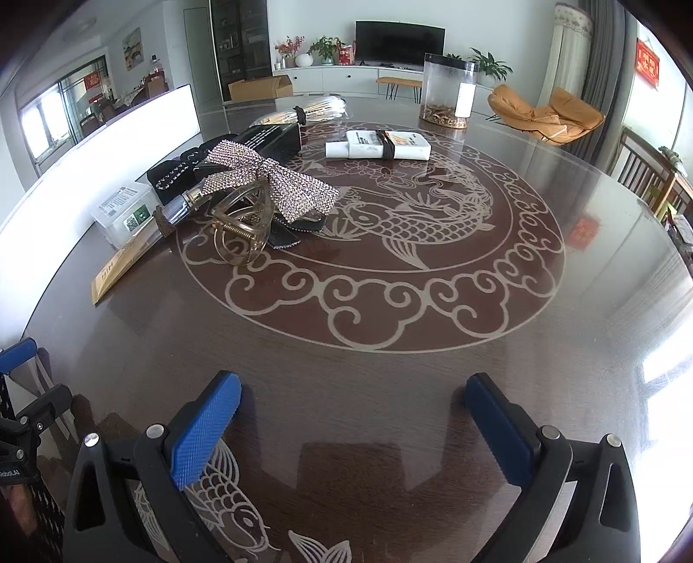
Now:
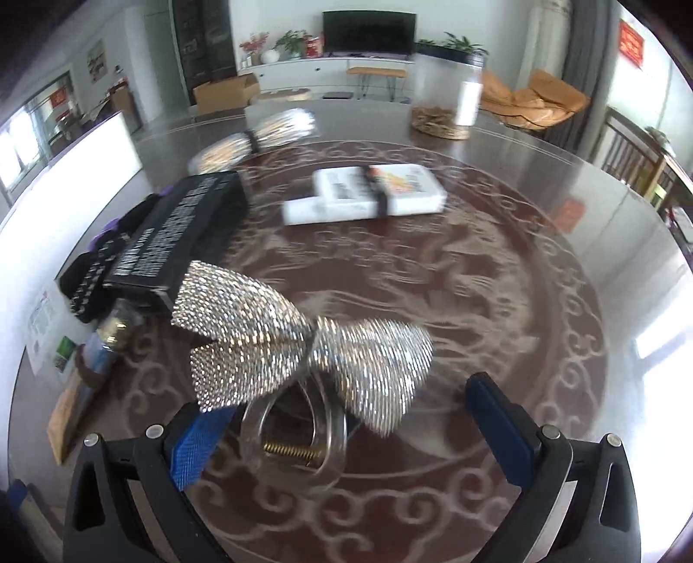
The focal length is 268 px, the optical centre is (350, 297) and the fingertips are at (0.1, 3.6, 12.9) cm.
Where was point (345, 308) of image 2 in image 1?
[359, 194]
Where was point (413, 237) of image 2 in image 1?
[409, 169]
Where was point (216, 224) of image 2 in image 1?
[279, 148]
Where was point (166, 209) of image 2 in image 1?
[242, 138]
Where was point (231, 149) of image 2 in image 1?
[284, 117]
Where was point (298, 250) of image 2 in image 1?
[331, 169]
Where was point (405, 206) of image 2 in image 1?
[404, 152]
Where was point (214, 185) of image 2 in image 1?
[277, 128]
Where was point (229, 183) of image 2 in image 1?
[289, 128]
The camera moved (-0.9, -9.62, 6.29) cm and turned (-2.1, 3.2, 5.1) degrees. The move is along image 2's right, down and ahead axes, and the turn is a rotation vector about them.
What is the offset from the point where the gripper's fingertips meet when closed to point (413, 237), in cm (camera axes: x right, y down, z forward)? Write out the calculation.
Match in image 1: (409, 169)
Lens distortion: too large to triangulate
Estimated depth ≈ 16.7 cm
Right of the camera ≈ 4.1 cm
Down from the camera ≈ -3.9 cm
Offset = (right, down, depth) − fingertips = (4.1, -3.9, 16.7) − (0.1, 3.6, 12.9) = (4.0, -7.5, 3.8) cm
Between the fingers? no
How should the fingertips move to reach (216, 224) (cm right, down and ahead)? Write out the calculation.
Match in image 1: (279, 148)
Lens distortion: too large to triangulate
Estimated depth ≈ 14.1 cm
Right of the camera ≈ -8.0 cm
Down from the camera ≈ -4.4 cm
Offset = (right, down, depth) − fingertips = (-8.0, -4.4, 14.1) − (0.1, 3.6, 12.9) = (-8.1, -8.0, 1.2) cm
Between the fingers? no
